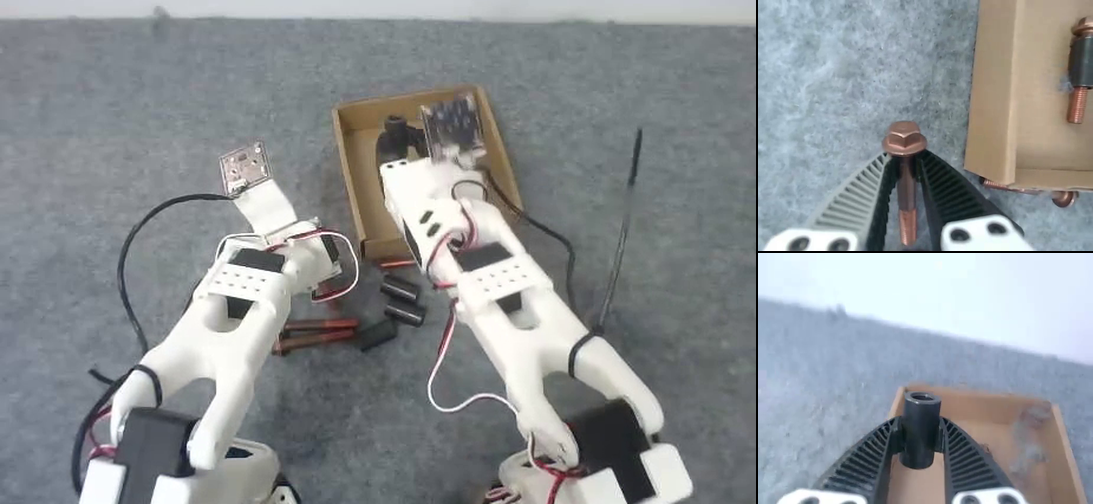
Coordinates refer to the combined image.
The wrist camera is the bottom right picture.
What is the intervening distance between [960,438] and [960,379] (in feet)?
0.704

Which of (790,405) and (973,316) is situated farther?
(973,316)

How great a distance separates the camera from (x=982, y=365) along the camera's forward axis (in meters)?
0.336

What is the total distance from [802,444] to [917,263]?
0.898 ft

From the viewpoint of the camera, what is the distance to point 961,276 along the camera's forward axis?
326 millimetres

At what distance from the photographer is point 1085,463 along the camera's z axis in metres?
0.224

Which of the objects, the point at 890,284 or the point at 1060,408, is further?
the point at 890,284

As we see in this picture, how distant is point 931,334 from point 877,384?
0.461 feet

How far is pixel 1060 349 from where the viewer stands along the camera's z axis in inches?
13.44

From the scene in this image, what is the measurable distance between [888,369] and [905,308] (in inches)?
4.78

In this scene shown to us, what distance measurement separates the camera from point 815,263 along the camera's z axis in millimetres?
401

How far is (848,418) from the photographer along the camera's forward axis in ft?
0.897

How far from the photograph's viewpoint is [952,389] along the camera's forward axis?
0.809ft

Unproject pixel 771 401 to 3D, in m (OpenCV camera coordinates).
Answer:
(-0.199, 0.029, 0.296)

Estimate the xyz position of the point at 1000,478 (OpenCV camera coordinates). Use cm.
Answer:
(2.4, 3.4, 8.2)

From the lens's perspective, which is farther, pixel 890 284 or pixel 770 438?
pixel 890 284

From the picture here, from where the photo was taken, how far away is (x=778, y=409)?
0.287m
